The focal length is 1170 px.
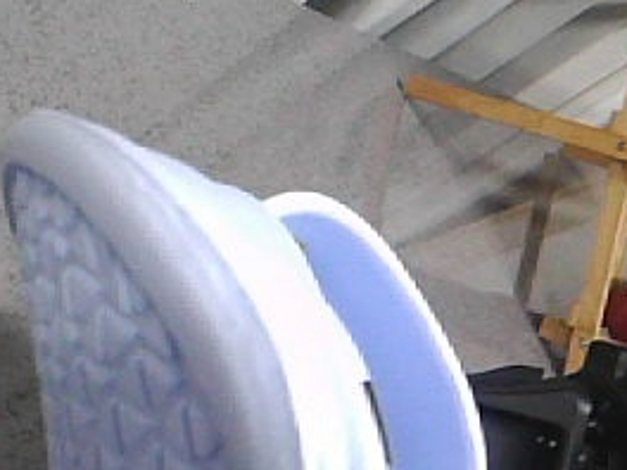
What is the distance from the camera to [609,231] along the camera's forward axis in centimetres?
93.3

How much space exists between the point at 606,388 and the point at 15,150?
27.3 centimetres

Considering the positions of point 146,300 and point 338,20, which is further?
point 338,20

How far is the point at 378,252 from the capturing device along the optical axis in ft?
0.89

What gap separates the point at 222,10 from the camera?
2.454ft

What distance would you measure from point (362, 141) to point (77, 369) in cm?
69.6

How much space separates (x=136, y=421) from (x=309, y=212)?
5.96 inches

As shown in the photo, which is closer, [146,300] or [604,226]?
[146,300]

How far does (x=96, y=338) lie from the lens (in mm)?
142

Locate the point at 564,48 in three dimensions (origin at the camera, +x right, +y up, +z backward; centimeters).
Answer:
(27.2, 20.2, -128.1)

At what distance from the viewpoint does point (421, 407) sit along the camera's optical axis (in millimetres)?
271

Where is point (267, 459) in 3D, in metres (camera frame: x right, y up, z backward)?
(-0.004, -0.021, -0.107)

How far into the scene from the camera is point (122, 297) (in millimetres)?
133

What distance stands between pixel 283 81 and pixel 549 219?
0.49m

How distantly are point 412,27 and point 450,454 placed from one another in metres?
0.82

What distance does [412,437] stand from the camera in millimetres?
268

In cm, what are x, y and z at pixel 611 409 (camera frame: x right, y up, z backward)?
(9.7, -5.7, -38.1)

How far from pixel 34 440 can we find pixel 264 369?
31.2 cm

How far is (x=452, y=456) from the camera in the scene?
0.856 feet

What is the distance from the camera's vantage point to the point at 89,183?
0.447 ft
